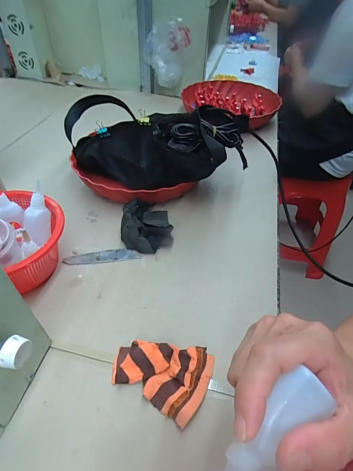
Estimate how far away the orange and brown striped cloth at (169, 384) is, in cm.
30.6
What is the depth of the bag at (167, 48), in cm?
79.3
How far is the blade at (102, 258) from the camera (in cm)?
42.1
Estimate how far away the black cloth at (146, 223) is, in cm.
44.8
